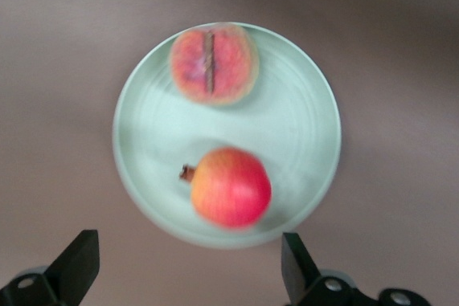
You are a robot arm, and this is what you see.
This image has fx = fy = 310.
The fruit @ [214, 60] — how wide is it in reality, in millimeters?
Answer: approx. 74 mm
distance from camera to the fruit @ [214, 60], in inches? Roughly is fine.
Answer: approx. 10 in
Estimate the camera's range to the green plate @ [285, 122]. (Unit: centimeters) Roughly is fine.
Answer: approx. 32 cm
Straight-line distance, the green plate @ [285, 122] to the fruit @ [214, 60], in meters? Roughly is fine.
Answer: approx. 0.12 m
